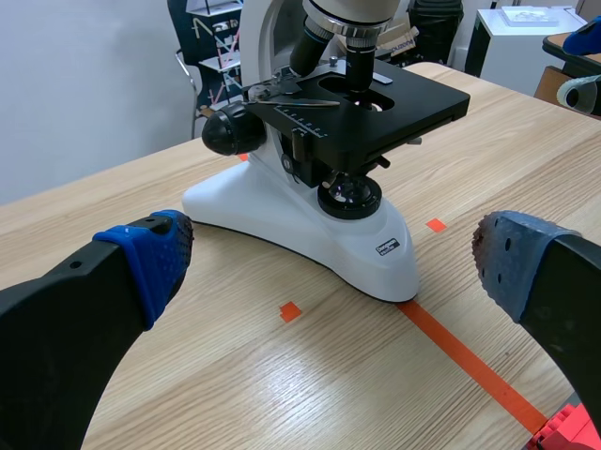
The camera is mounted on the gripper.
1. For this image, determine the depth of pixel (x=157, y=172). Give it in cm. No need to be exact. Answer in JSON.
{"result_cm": 56}
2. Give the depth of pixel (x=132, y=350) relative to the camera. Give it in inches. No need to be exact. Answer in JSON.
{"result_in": 14}
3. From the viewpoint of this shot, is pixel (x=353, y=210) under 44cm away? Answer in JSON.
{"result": true}
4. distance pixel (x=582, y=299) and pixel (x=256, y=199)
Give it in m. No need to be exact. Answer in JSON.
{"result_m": 0.36}
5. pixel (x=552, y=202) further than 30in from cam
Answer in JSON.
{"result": false}
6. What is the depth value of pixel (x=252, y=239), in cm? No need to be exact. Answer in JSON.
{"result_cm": 45}
